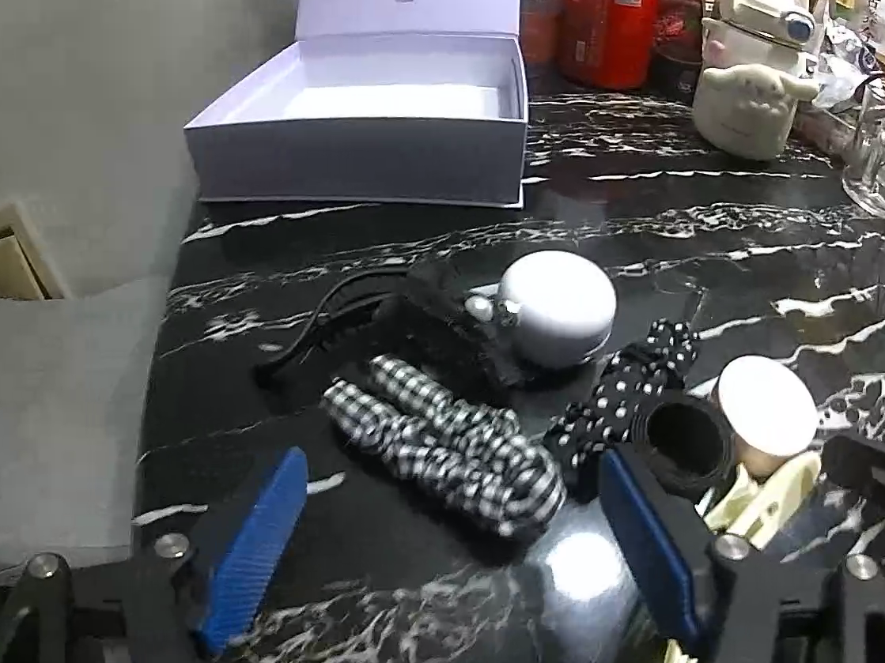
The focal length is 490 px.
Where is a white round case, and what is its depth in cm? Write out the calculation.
Pixel: (557, 310)
Endpoints: (500, 281), (609, 335)
Apparent size = sqrt((609 - 500)^2 + (335 - 281)^2) = 122 px
True size ≈ 4.9 cm
Distance from the camera = focal length * true size / apparent size = 490 * 4.9 / 122 = 19.7 cm
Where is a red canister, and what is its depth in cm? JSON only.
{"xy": [609, 18], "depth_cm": 40.9}
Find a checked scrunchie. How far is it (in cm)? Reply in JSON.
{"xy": [447, 441], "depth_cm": 16.2}
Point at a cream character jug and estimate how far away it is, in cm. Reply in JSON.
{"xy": [751, 77], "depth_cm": 29.8}
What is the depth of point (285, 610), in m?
0.133
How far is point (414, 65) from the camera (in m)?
0.436
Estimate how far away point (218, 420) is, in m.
0.187
